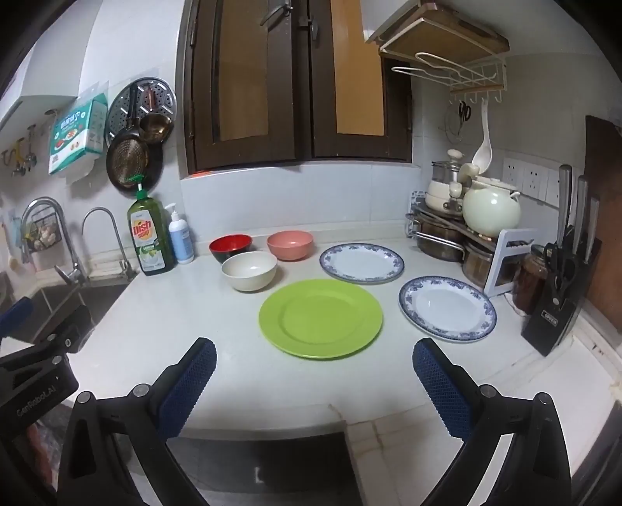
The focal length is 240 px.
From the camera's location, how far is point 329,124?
0.647 m

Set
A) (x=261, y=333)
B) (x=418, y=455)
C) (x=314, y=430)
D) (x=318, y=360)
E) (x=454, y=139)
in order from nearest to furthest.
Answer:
1. (x=418, y=455)
2. (x=314, y=430)
3. (x=318, y=360)
4. (x=261, y=333)
5. (x=454, y=139)

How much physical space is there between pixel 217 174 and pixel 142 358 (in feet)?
1.693

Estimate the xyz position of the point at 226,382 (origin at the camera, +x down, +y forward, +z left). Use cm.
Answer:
(16.4, 30.0, 12.7)

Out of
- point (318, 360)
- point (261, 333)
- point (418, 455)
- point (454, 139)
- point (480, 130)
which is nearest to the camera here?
point (418, 455)

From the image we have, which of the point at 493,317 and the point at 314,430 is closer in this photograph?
the point at 314,430

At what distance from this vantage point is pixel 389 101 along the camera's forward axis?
0.631m

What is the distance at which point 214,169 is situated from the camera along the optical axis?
0.638 m

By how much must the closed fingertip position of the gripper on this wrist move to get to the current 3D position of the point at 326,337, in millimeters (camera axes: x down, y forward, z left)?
(78, 250, -18)

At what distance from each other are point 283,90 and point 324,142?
0.221m

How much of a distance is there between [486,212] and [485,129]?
0.246m

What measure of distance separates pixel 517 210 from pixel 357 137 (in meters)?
0.521

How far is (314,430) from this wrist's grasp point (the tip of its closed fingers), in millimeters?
195

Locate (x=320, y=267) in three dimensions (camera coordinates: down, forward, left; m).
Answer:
(-0.001, 0.606, -0.015)

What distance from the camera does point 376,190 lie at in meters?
0.704

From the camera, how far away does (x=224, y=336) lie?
38.6 centimetres

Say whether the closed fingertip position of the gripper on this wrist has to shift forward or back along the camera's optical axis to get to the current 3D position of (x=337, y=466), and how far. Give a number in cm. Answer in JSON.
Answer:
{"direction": "forward", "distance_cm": 6.8}

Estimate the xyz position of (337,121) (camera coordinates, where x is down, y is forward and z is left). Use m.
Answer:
(-0.462, 0.655, -0.073)

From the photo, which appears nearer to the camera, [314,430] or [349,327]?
[314,430]

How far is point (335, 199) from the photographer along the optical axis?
27.51 inches

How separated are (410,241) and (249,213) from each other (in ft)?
1.706

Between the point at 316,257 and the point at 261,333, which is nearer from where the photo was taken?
the point at 261,333

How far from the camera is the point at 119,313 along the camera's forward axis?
424 millimetres

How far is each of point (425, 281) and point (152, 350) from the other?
0.582 meters

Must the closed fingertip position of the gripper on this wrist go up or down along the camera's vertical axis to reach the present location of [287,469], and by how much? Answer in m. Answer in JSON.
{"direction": "down", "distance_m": 0.189}

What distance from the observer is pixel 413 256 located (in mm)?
649

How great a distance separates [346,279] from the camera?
1.783ft
